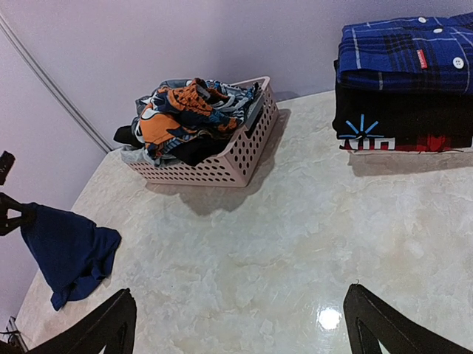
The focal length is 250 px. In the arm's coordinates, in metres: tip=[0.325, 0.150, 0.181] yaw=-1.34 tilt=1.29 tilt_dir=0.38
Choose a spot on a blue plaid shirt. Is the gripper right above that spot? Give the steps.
Blue plaid shirt: pixel (412, 54)
Going straight down, the gripper lands at: (321, 344)
Error right in the picture ≈ 0.193 m
Error up in the picture ≈ 0.202 m
Picture right, in the arm's axes = (cos(yaw), sin(yaw)) = (cos(-1.34), sin(-1.34)) = (0.229, -0.973)
Picture up, in the arm's axes = (-sin(yaw), cos(yaw)) = (0.973, 0.229)
Move = error right × picture right + error up × picture up = 0.193 × (0.229, -0.973) + 0.202 × (0.973, 0.229) = (0.241, -0.142) m
New position = tip + move = (0.325, 0.150) + (0.241, -0.142) = (0.566, 0.008) m
Length of the move = √(0.241² + (-0.142)²) = 0.280 m
Lined up (within 0.02 m)? 0.280 ≥ 0.02, so no
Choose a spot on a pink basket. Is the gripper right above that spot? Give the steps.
Pink basket: pixel (230, 169)
Going straight down, the gripper lands at: (321, 344)
Error right in the picture ≈ -0.073 m
Error up in the picture ≈ 0.241 m
Picture right, in the arm's axes = (cos(yaw), sin(yaw)) = (cos(-1.34), sin(-1.34)) = (0.229, -0.973)
Picture up, in the arm's axes = (-sin(yaw), cos(yaw)) = (0.973, 0.229)
Move = error right × picture right + error up × picture up = -0.073 × (0.229, -0.973) + 0.241 × (0.973, 0.229) = (0.218, 0.126) m
New position = tip + move = (0.325, 0.150) + (0.218, 0.126) = (0.543, 0.276) m
Length of the move = √(0.218² + 0.126²) = 0.252 m
Lined up (within 0.02 m)? 0.252 ≥ 0.02, so no
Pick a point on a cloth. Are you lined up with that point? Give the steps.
Cloth: pixel (423, 144)
Going straight down, the gripper lands at: (321, 344)
Error right in the picture ≈ 0.183 m
Error up in the picture ≈ 0.174 m
Picture right, in the arm's axes = (cos(yaw), sin(yaw)) = (cos(-1.34), sin(-1.34)) = (0.229, -0.973)
Picture up, in the arm's axes = (-sin(yaw), cos(yaw)) = (0.973, 0.229)
Move = error right × picture right + error up × picture up = 0.183 × (0.229, -0.973) + 0.174 × (0.973, 0.229) = (0.211, -0.138) m
New position = tip + move = (0.325, 0.150) + (0.211, -0.138) = (0.536, 0.012) m
Length of the move = √(0.211² + (-0.138)²) = 0.252 m
Lined up (within 0.02 m)? 0.252 ≥ 0.02, so no
